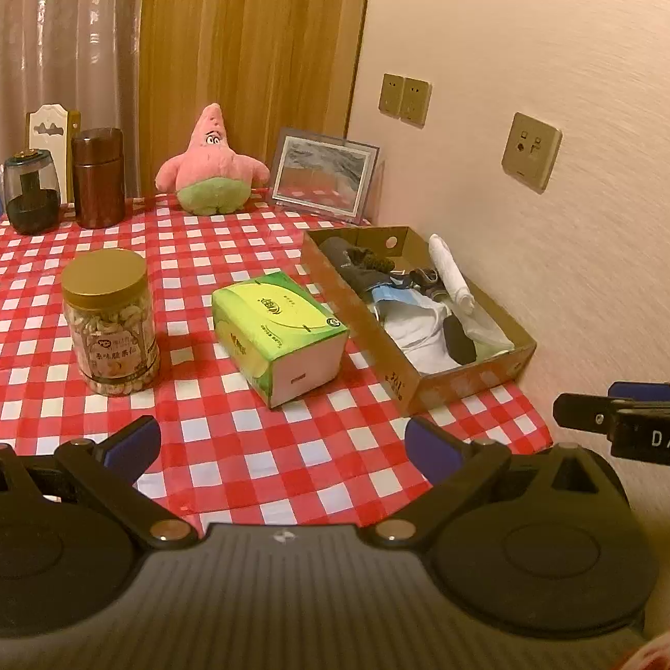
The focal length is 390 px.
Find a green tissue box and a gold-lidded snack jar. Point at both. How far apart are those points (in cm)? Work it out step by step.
Green tissue box: pixel (281, 334), depth ≈ 37.3 cm
Gold-lidded snack jar: pixel (111, 322), depth ≈ 34.6 cm
Offset across the image ≈ 16.4 cm
Depth offset = 37.3 − 34.6 = 2.7 cm
Distance = √(offset across the image² + depth offset²) = √(16.4² + 2.7²) = 16.6 cm
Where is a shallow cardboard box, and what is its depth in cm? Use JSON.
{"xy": [467, 384], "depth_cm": 41.7}
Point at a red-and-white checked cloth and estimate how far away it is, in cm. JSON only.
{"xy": [216, 427], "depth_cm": 38.1}
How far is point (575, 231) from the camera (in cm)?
34.7
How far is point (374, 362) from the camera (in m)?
0.456
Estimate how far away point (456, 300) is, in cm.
45.2
